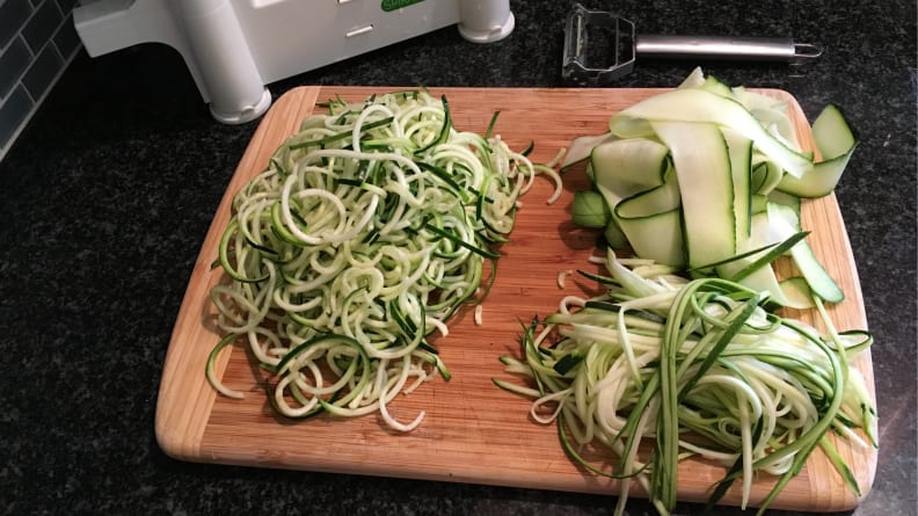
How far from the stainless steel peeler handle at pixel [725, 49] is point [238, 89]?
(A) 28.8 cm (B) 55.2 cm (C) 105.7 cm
(A) 28.8 cm
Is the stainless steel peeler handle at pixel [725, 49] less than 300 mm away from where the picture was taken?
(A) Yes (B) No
(B) No
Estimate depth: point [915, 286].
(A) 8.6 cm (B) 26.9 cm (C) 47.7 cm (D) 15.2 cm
(C) 47.7 cm
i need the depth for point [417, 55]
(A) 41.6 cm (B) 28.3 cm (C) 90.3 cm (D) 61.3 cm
(D) 61.3 cm
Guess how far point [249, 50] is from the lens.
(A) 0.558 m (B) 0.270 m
(A) 0.558 m
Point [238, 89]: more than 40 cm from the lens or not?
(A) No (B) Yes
(B) Yes
